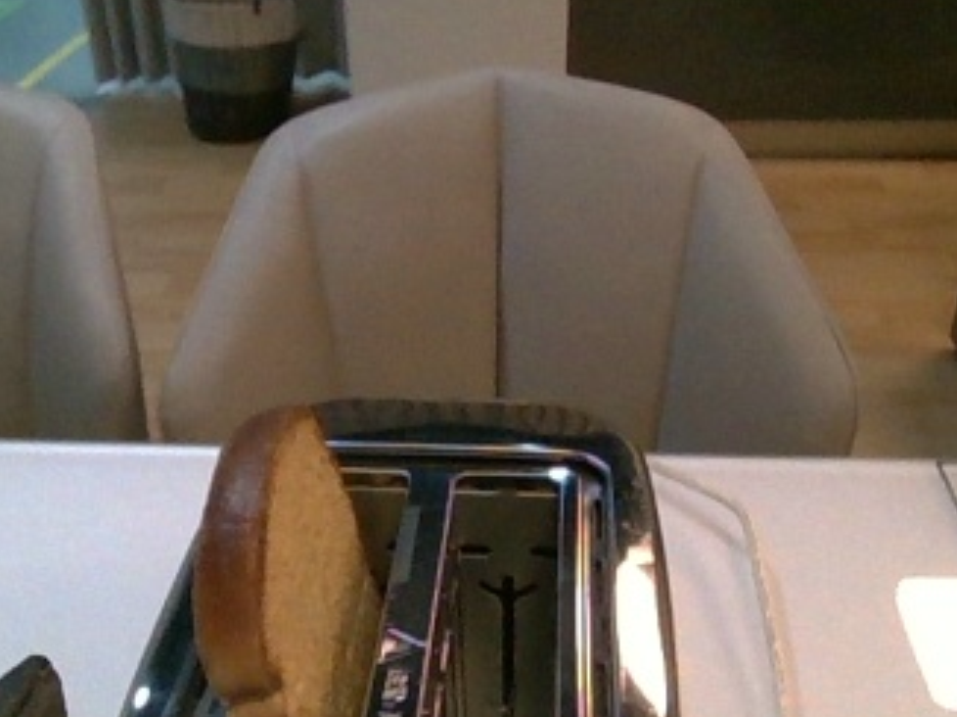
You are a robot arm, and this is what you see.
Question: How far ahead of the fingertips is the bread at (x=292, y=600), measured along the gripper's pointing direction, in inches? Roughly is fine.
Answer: 7

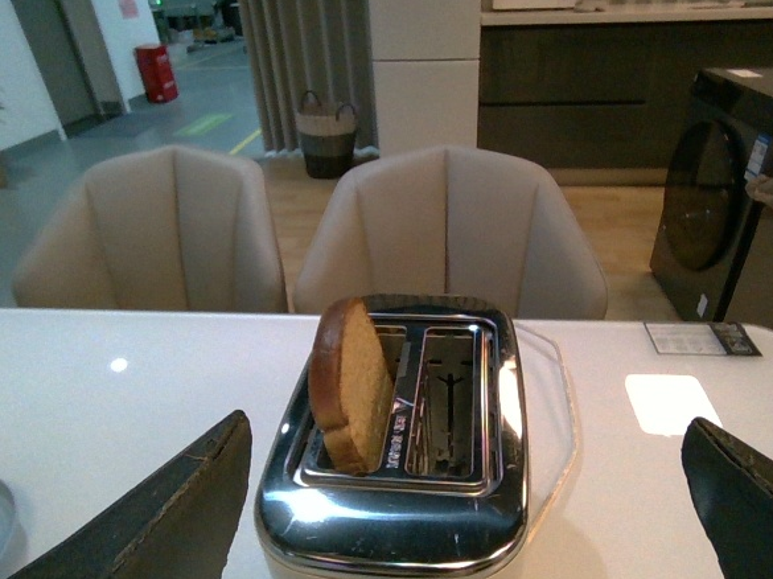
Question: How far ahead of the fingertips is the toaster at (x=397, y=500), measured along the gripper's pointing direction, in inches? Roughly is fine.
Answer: 5

